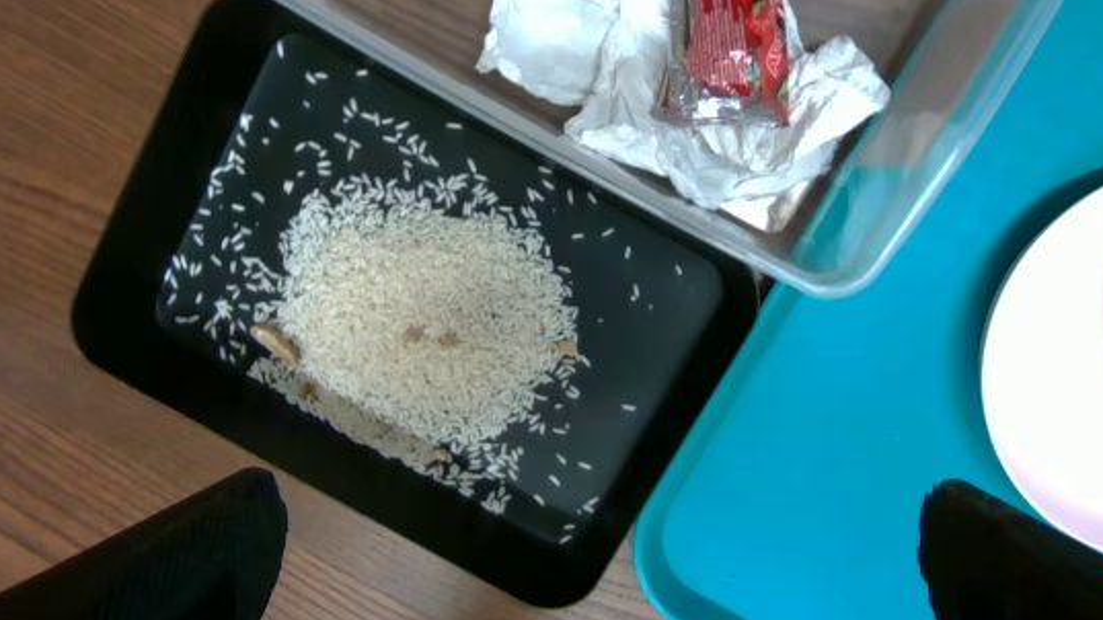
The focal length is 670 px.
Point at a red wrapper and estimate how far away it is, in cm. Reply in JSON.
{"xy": [724, 87], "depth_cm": 26.4}
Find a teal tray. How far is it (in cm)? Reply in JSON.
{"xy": [839, 425], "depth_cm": 32.7}
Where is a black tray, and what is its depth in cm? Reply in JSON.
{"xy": [547, 569], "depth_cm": 32.7}
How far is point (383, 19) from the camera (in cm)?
31.5
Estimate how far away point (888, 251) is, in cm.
20.5
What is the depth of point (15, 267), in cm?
34.0
